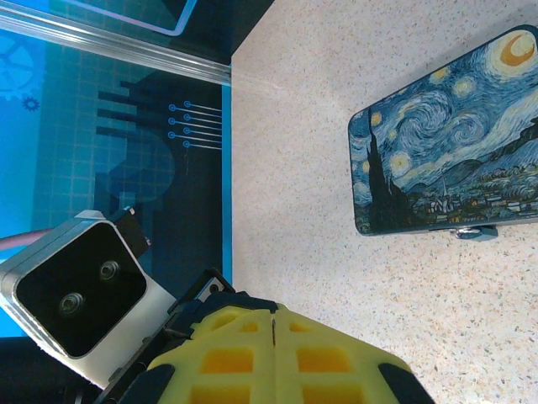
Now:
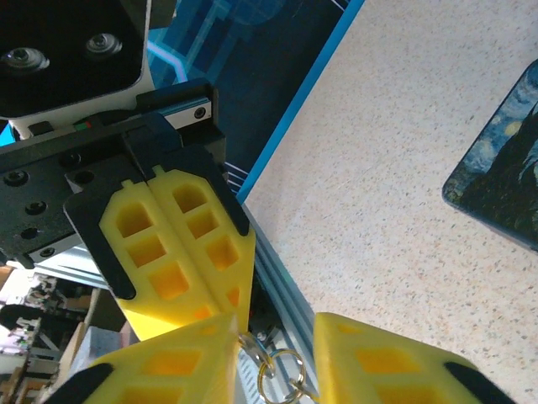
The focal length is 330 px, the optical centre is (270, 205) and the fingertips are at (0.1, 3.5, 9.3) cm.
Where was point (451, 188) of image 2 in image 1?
[361, 224]
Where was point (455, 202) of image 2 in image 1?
[369, 232]
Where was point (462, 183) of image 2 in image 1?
[365, 217]
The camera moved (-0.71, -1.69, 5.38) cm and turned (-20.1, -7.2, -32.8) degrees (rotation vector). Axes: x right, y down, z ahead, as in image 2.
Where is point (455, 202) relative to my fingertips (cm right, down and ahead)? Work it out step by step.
In image 1: (369, 232)
Lens distortion: small
Without the rotation = (369, 232) rotated by (20.1, 7.2, 32.8) degrees = (415, 184)
Parallax in x = 415 - 455 = -40 px
Pixels from centre = 415 - 270 = 145 px
Depth = (focal length × move right - pixels from centre × move ahead) / parallax = (330 × (-0.71) - 145 × 5.38) / (-40) = (-234.3 - 780.1) / (-40) = -1014.4 / (-40) = 25.4 cm
Right of the camera ≈ 14.4 cm
Down from the camera ≈ -0.2 cm
Offset = (right, down, depth) - fingertips = (14.4, -0.2, 25.4) - (0.1, 3.5, 9.3) = (14.3, -3.7, 16.1) cm
Between the fingers? no
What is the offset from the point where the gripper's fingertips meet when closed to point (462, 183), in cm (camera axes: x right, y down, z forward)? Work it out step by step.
In image 1: (365, 217)
Lens distortion: small
Without the rotation = (365, 217) rotated by (20.1, 7.2, 32.8) degrees = (422, 169)
Parallax in x = 422 - 462 = -40 px
Pixels from centre = 422 - 270 = 152 px
Depth = (focal length × move right - pixels from centre × move ahead) / parallax = (330 × (-0.71) - 152 × 5.38) / (-40) = (-234.3 - 817.76) / (-40) = -1052.06 / (-40) = 26.3 cm
Right of the camera ≈ 15.5 cm
Down from the camera ≈ -1.7 cm
Offset = (right, down, depth) - fingertips = (15.5, -1.7, 26.3) - (0.1, 3.5, 9.3) = (15.4, -5.2, 17.0) cm
Between the fingers? no
